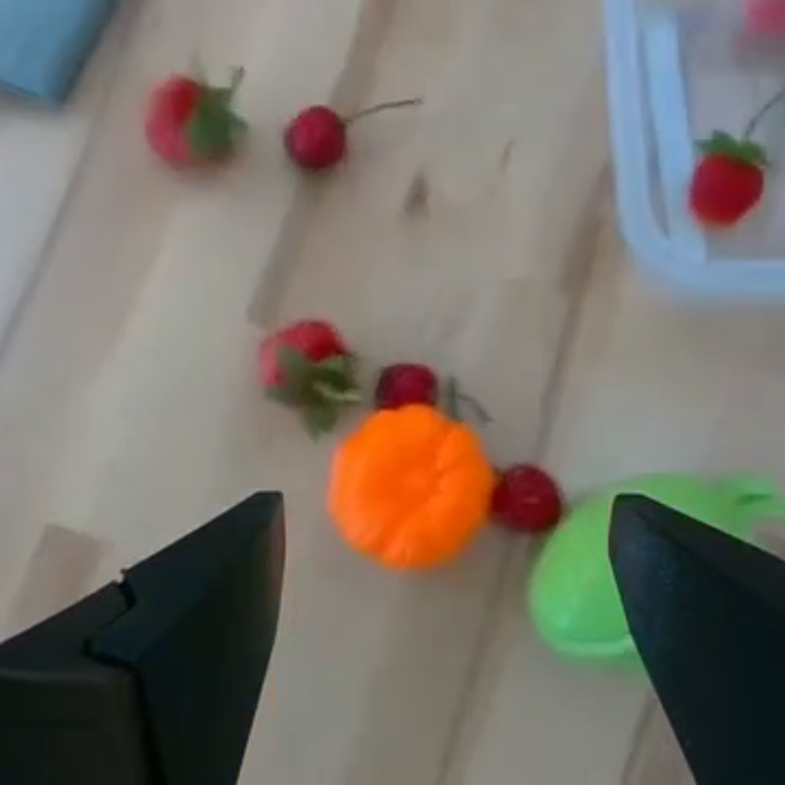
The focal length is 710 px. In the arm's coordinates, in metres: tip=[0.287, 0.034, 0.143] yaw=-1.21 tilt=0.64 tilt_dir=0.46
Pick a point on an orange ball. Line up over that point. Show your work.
Orange ball: at (413, 485)
Where the gripper would land: (449, 569)
Offset right in the image ~ -0.010 m
Offset up in the image ~ 0.024 m
Image right, in the arm's axes = (cos(yaw), sin(yaw)) = (cos(-1.21), sin(-1.21)) = (0.353, -0.936)
Image up, in the arm's axes = (-sin(yaw), cos(yaw)) = (0.936, 0.353)
Move = offset right * image right + offset up * image up = -0.010 * (0.353, -0.936) + 0.024 * (0.936, 0.353) = (0.019, 0.018) m
New position = tip + move = (0.287, 0.034) + (0.019, 0.018) = (0.306, 0.052) m
Length of the move = sqrt(0.019**2 + 0.018**2) = 0.026 m
Lined up before moving (within 0.02 m)? 0.026 >= 0.02, so no
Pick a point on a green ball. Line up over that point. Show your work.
Green ball: at (578, 583)
Where the gripper would land: (449, 569)
Offset right in the image ~ 0.037 m
Offset up in the image ~ -0.006 m
Image right, in the arm's axes = (cos(yaw), sin(yaw)) = (cos(-1.21), sin(-1.21)) = (0.353, -0.936)
Image up, in the arm's axes = (-sin(yaw), cos(yaw)) = (0.936, 0.353)
Move = offset right * image right + offset up * image up = 0.037 * (0.353, -0.936) + (-0.006) * (0.936, 0.353) = (0.007, -0.037) m
New position = tip + move = (0.287, 0.034) + (0.007, -0.037) = (0.294, -0.003) m
Length of the move = sqrt(0.007**2 + (-0.037)**2) = 0.038 m
Lined up before moving (within 0.02 m)? 0.038 >= 0.02, so no
